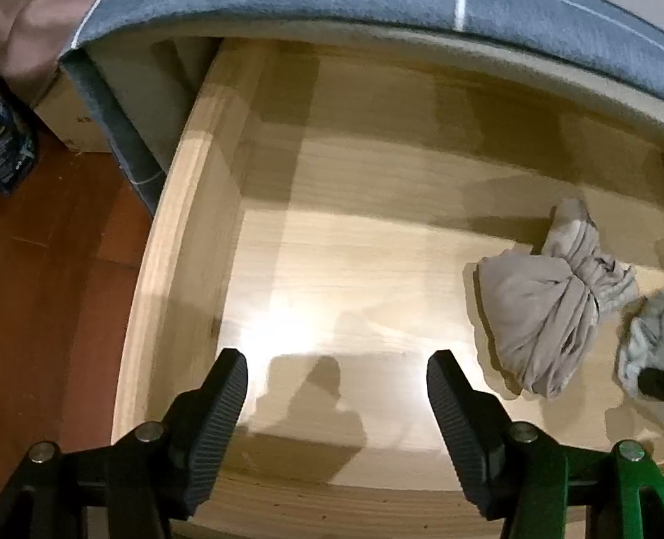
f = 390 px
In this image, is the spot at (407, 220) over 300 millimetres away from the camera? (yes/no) No
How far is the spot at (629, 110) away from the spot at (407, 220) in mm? About 145 millimetres
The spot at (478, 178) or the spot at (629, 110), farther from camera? The spot at (478, 178)
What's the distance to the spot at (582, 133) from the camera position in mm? About 254 millimetres
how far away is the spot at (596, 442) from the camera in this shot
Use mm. About 196 millimetres
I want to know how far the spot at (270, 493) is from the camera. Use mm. About 160 millimetres
